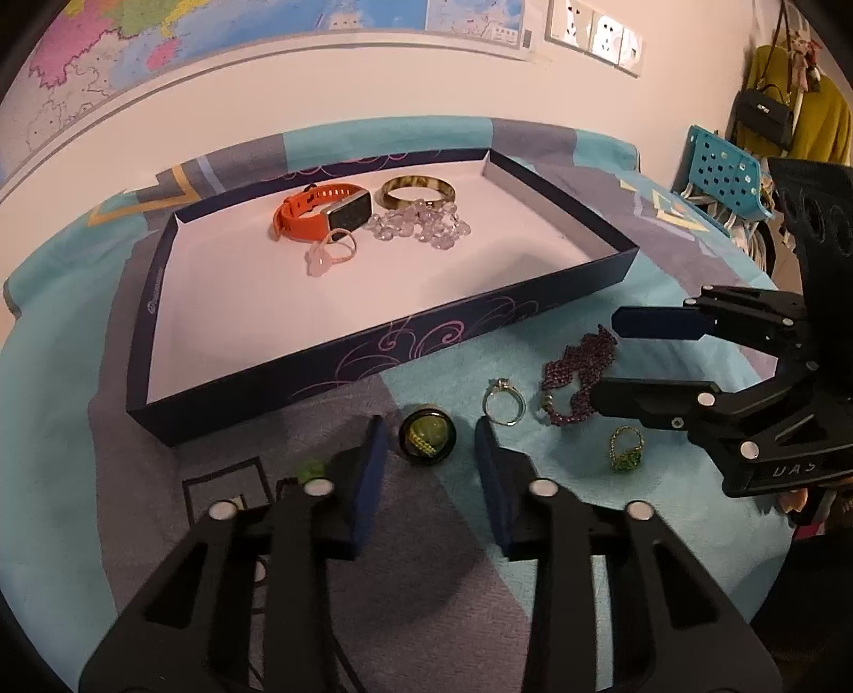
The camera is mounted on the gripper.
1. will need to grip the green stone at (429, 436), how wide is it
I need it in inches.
0.9 in.
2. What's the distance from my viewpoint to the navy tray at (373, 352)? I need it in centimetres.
13.1 cm.
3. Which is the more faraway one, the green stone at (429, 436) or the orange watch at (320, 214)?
The orange watch.
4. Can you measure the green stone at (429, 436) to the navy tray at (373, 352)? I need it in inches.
1.6 in.
